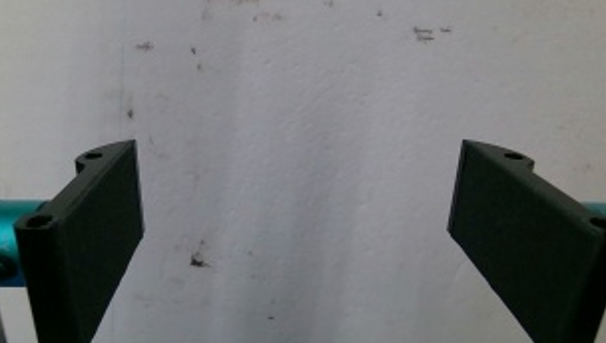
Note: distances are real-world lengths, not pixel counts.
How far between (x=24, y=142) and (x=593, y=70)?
25.9 cm

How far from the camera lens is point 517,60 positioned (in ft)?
0.639

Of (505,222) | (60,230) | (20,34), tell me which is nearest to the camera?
(60,230)

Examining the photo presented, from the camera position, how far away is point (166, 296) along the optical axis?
200 millimetres

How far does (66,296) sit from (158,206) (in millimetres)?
132

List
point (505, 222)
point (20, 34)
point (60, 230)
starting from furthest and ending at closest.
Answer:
1. point (20, 34)
2. point (505, 222)
3. point (60, 230)

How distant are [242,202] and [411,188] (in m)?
0.076

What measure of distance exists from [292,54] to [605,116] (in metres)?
0.137

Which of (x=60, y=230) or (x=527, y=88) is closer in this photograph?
(x=60, y=230)

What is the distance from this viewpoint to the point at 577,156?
198 mm

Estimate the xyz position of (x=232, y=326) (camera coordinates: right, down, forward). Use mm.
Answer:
(-34, 72, 202)

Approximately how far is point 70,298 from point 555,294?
0.081 metres

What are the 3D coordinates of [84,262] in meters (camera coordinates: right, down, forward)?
(-0.039, 0.016, 0.074)

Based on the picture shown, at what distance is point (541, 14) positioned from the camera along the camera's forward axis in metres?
0.194

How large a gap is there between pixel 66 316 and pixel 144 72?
14.6 cm

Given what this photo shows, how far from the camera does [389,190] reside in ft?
0.650

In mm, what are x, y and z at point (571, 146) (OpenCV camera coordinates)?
(115, -11, 198)

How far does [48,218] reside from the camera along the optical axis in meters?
0.068

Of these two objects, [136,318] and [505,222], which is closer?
[505,222]

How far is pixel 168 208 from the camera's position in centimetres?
19.7

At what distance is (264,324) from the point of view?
0.662 ft

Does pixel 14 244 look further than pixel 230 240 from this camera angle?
No

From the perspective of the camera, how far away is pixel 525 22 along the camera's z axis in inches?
7.63
